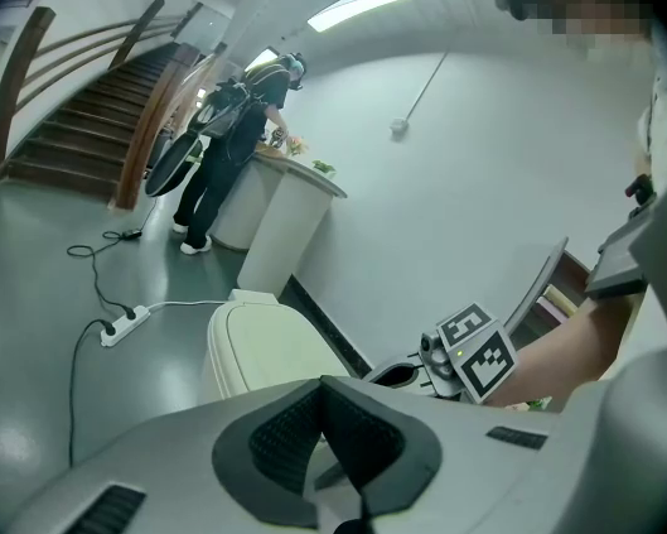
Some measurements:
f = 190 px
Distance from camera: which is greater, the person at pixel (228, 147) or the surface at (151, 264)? person at pixel (228, 147)
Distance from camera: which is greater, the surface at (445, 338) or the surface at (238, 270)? surface at (238, 270)
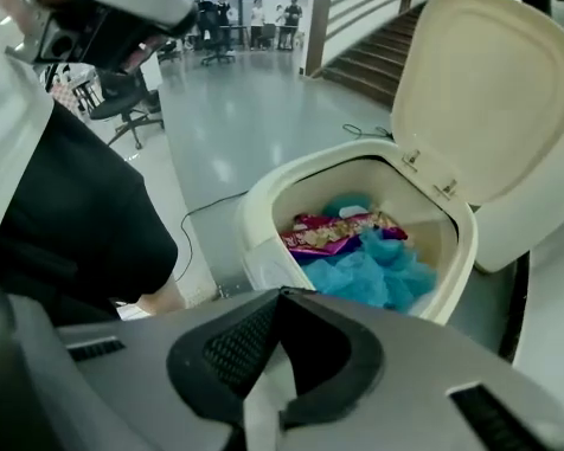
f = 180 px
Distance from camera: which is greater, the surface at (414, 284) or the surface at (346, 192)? surface at (346, 192)
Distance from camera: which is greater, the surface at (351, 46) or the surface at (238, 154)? surface at (351, 46)
